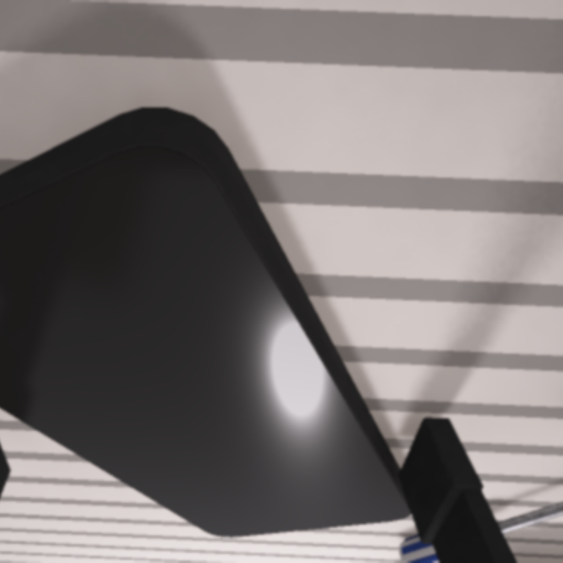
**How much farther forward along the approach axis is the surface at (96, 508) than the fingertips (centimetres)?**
2.3 cm

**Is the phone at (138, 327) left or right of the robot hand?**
left

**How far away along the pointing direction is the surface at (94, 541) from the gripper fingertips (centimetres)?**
3.3 cm

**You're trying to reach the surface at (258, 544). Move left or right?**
right

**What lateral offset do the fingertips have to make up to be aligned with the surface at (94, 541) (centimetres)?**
5.5 cm left

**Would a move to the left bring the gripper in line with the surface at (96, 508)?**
yep

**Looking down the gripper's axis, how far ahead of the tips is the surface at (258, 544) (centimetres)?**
2.9 cm

